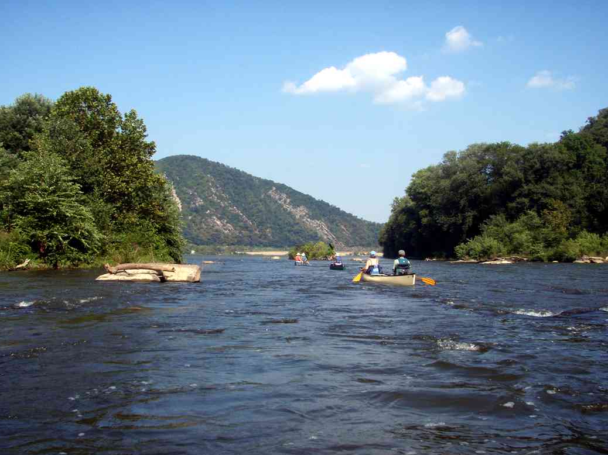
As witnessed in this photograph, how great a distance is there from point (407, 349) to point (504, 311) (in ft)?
22.6

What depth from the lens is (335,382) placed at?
6754mm

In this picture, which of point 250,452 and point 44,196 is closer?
point 250,452

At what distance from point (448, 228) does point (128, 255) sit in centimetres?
5457

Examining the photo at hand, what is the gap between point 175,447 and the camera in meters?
4.43

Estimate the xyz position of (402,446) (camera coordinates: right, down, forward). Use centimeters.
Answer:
(88, 197, 458)

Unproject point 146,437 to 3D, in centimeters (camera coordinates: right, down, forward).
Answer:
(-144, 192, 465)

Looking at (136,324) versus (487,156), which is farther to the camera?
(487,156)

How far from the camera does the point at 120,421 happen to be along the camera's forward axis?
5095mm

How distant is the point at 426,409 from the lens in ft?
18.9

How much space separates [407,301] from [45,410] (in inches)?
561

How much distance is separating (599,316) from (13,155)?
40.7 meters

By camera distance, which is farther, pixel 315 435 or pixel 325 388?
pixel 325 388

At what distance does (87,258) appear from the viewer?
102ft

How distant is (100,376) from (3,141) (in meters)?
48.1

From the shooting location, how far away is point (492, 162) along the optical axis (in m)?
69.7

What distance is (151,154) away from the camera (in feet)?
127

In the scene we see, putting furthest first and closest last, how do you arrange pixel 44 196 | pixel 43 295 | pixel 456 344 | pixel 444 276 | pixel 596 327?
1. pixel 444 276
2. pixel 44 196
3. pixel 43 295
4. pixel 596 327
5. pixel 456 344

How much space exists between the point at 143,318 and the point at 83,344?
321cm

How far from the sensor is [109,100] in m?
37.8

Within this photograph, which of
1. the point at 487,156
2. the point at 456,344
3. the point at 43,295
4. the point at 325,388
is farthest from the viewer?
the point at 487,156

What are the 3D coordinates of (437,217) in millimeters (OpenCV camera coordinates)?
(19840, -1513, 76293)

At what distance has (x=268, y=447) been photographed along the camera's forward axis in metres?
4.52
